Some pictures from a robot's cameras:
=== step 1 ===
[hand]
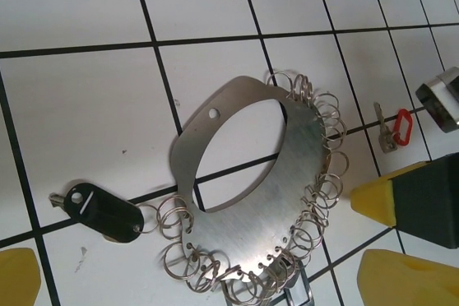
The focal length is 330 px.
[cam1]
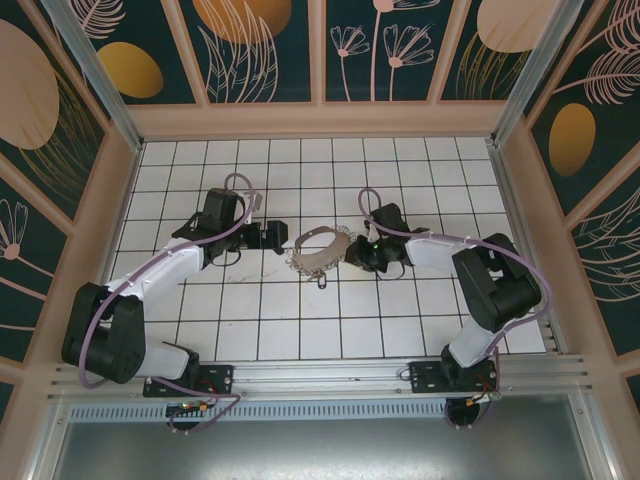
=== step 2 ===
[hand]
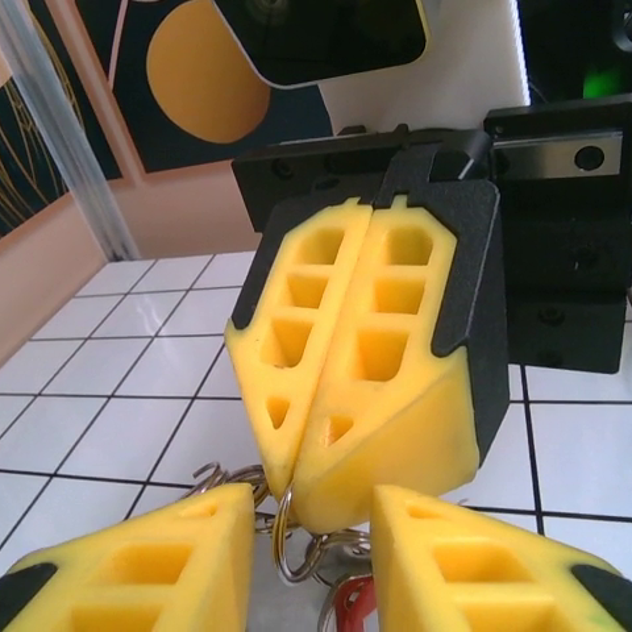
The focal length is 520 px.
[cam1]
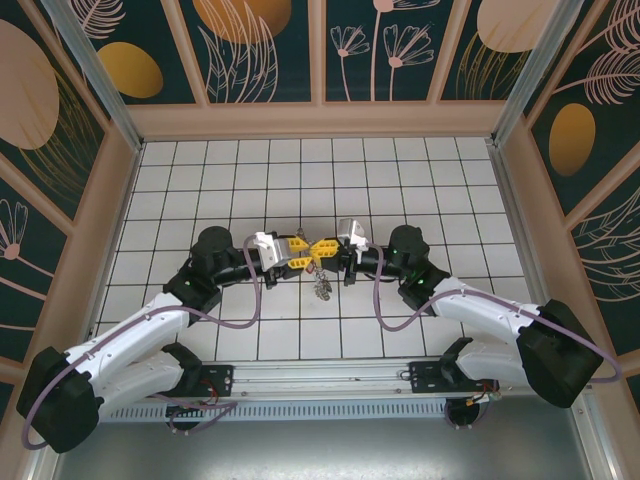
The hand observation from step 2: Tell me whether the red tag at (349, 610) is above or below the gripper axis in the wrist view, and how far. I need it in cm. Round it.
Just 21 cm down.
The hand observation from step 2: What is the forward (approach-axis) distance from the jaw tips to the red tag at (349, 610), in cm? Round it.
12 cm in the pointing direction.
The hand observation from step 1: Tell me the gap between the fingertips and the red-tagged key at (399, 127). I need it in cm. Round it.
My estimate: 33 cm.
